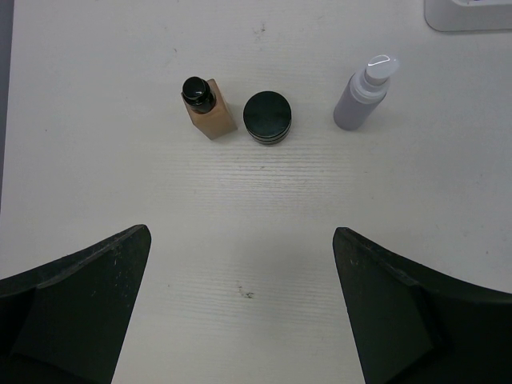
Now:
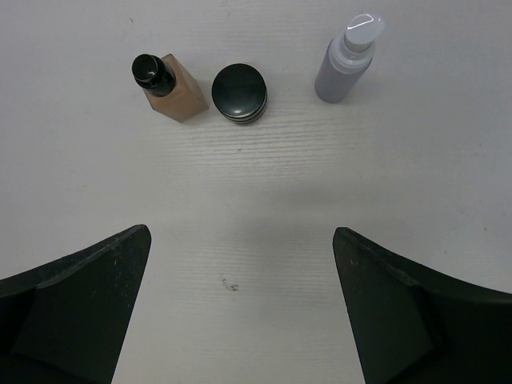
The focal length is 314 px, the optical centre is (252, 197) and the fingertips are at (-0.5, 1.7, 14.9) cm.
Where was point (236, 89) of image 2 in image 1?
[265, 113]
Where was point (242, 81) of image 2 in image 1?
[270, 106]
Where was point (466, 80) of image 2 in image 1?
[468, 117]
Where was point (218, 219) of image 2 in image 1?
[239, 229]
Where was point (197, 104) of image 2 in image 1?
[229, 124]
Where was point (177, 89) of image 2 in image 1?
[216, 108]
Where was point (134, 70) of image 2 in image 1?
[184, 89]
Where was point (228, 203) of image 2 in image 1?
[249, 215]
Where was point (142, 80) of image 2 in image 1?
[190, 98]
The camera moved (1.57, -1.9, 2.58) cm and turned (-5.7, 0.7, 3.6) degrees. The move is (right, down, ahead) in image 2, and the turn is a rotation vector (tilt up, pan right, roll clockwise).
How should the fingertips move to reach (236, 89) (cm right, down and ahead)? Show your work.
Same point in image 1: (265, 113)
Lens distortion: small
Without the rotation = (265, 113) rotated by (5.7, -0.7, -3.6) degrees = (255, 78)
Parallax in x = 255 - 236 = 19 px
Pixels from centre = 255 - 252 = 3 px
Depth = (focal length * move right - pixels from centre * move ahead) / parallax = (314 * 1.57 - 3 * 2.58) / 19 = (492.98 - 7.74) / 19 = 485.24 / 19 = 25.5 cm
Right of the camera = (x - centre x) * depth / focal length = (236 - 252) * 25.5 / 314 = -1.3 cm
Down from the camera = (y - centre y) * depth / focal length = (89 - 197) * 25.5 / 314 = -8.8 cm
Offset = (right, down, depth) - fingertips = (-1.3, -8.8, 25.5) - (-0.5, 1.7, 14.9) = (-0.8, -10.5, 10.6) cm
Is that point where the fingertips would close? no
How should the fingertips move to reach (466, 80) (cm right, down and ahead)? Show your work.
Same point in image 1: (468, 117)
Lens distortion: small
Without the rotation = (468, 117) rotated by (5.7, -0.7, -3.6) degrees = (463, 70)
Parallax in y = 70 - 80 = -10 px
Pixels from centre = 70 - 197 = -127 px
Depth = (focal length * move down - pixels from centre * move ahead) / parallax = (314 * (-1.9) - (-127) * 2.58) / (-10) = (-596.6 - (-327.66)) / (-10) = -268.94 / (-10) = 26.9 cm
Right of the camera ~ 18.6 cm
Down from the camera ~ -10.2 cm
Offset = (right, down, depth) - fingertips = (18.6, -10.2, 26.9) - (-0.5, 1.7, 14.9) = (19.1, -11.9, 12.0) cm
Is that point where the fingertips would close? no
